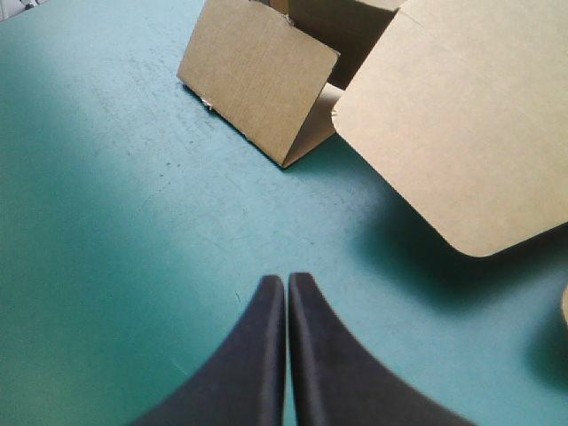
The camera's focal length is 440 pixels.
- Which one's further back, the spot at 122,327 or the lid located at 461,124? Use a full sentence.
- Of the two, the spot at 122,327 and the lid located at 461,124, the farther is the spot at 122,327.
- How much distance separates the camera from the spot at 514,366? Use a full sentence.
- Along the camera's viewing axis, the spot at 514,366 is 24 cm out.
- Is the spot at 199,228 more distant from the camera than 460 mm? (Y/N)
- N.
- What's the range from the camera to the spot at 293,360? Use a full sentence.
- The spot at 293,360 appears at a camera distance of 10 cm.
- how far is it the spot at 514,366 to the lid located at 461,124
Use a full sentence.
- The spot at 514,366 and the lid located at 461,124 are 14 cm apart.
